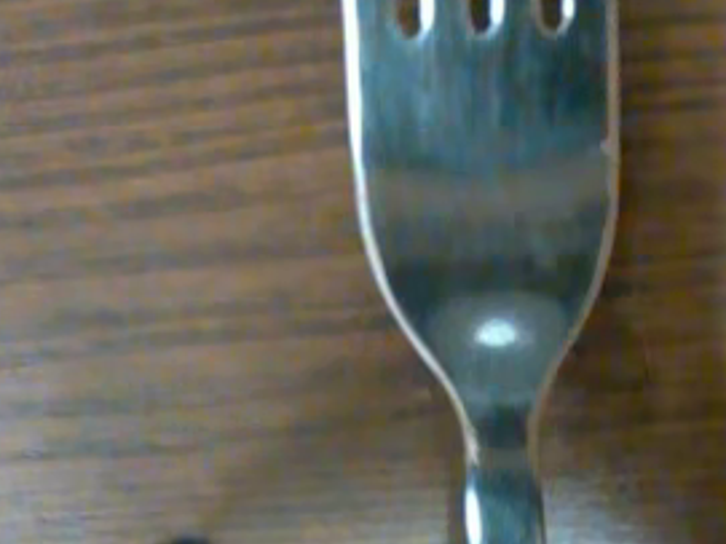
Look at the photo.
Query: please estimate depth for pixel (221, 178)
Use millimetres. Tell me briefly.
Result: The range from the camera to pixel (221, 178) is 92 millimetres.
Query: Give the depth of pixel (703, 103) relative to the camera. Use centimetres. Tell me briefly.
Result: The camera is separated from pixel (703, 103) by 8.4 centimetres.
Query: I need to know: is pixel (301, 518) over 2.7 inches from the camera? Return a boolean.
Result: True
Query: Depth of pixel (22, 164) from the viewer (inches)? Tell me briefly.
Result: The distance from the camera to pixel (22, 164) is 3.7 inches.
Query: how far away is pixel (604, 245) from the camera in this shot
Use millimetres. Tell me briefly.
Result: Pixel (604, 245) appears at a camera distance of 84 millimetres.
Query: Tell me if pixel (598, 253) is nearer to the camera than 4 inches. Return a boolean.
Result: True
